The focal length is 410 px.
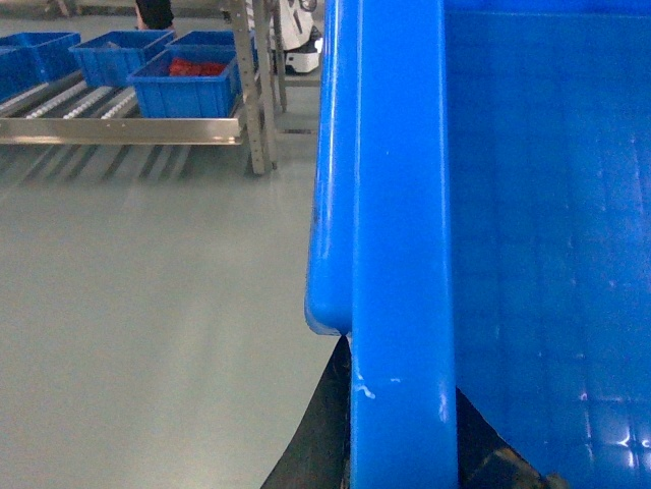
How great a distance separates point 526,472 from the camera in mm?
56

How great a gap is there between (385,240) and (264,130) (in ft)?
5.972

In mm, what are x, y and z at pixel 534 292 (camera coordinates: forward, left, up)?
(222, -109, -21)

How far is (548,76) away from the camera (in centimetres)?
25.2

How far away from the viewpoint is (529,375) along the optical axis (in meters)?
0.214

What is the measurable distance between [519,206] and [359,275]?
200 millimetres

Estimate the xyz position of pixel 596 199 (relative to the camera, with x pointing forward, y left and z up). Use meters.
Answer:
(0.235, -0.151, 0.032)

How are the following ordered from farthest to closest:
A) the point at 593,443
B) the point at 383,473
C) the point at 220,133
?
the point at 220,133 > the point at 593,443 > the point at 383,473

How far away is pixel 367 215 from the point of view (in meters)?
0.065

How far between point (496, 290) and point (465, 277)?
2.7 centimetres

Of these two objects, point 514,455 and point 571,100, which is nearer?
point 514,455

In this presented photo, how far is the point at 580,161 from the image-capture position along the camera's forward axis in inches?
9.45

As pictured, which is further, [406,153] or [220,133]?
[220,133]

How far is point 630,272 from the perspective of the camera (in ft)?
0.745

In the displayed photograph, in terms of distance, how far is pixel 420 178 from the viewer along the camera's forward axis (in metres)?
0.066

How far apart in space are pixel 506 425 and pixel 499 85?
19.6 centimetres

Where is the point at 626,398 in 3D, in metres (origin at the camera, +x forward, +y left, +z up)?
(0.213, -0.152, -0.076)

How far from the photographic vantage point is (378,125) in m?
0.068

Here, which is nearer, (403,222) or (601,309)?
(403,222)

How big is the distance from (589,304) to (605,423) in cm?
6.1

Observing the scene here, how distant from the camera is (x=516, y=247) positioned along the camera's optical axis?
22.8cm

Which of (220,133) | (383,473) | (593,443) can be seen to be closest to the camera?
(383,473)

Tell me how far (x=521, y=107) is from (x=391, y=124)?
0.218 meters
